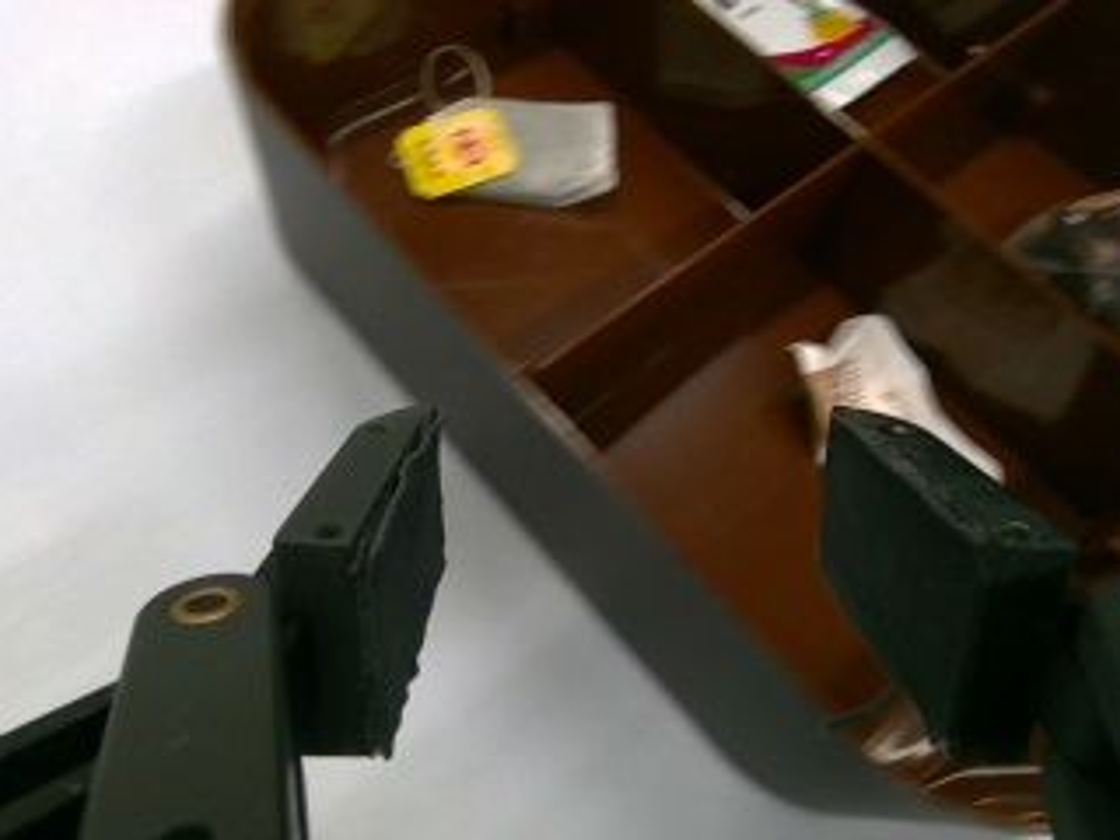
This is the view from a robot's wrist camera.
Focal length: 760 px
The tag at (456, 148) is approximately 33 millimetres in width.
